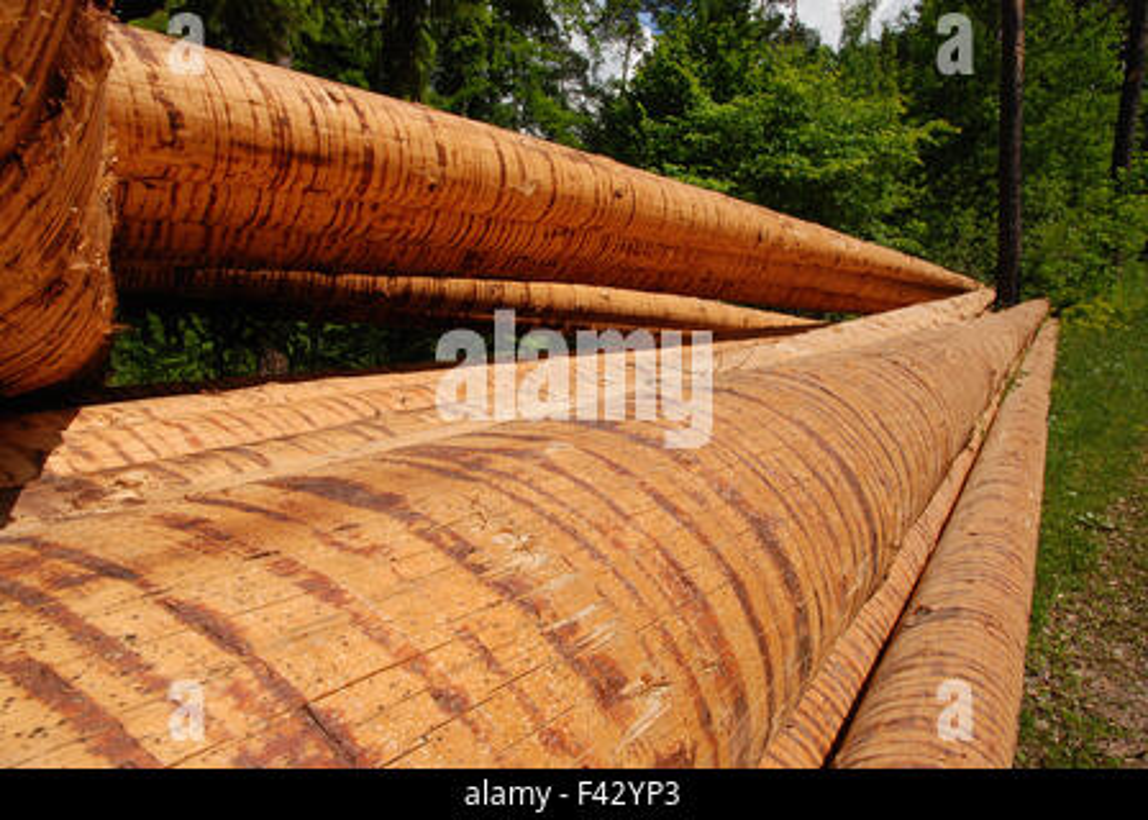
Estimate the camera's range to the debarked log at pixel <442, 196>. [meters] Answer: 2.99
